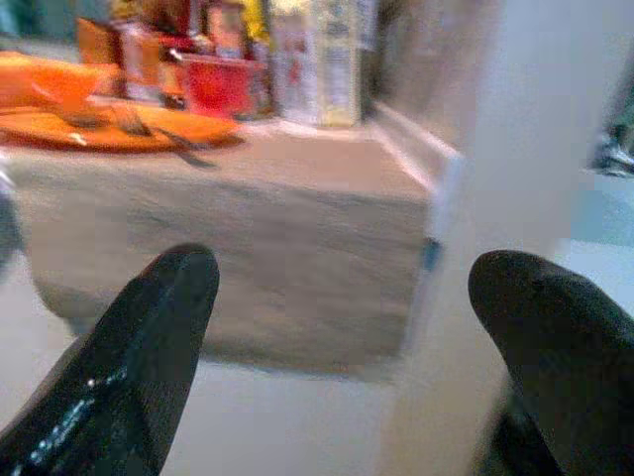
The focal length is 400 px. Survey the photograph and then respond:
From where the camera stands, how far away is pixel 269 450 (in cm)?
46.2

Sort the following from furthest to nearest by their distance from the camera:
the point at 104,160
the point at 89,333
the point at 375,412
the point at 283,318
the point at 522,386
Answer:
the point at 375,412 > the point at 283,318 > the point at 104,160 > the point at 522,386 > the point at 89,333

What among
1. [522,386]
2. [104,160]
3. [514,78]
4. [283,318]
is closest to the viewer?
[522,386]

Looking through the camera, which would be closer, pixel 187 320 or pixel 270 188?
pixel 187 320

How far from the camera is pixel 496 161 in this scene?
0.981 feet

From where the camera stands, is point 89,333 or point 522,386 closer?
point 89,333

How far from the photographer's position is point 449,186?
1.017 feet

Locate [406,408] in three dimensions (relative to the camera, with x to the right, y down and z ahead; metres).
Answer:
(0.093, 0.178, 0.414)

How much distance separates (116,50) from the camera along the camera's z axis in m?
0.686

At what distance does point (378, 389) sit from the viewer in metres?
0.414

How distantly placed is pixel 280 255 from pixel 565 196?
8.94 inches

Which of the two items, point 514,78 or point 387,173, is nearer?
point 514,78

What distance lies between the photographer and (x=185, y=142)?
0.357m

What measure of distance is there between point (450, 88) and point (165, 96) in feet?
1.619

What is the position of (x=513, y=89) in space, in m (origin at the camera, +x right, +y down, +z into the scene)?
(0.137, -0.100, 0.278)

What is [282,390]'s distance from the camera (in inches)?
16.54

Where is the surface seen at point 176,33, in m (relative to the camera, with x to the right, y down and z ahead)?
(-0.233, -0.338, 0.675)

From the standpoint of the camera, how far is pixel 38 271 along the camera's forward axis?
341 millimetres

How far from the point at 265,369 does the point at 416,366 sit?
0.148 m

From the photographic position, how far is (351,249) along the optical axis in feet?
1.085

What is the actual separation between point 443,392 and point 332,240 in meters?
0.201

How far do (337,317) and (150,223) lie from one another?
17.9 cm

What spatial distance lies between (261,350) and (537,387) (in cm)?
33.5
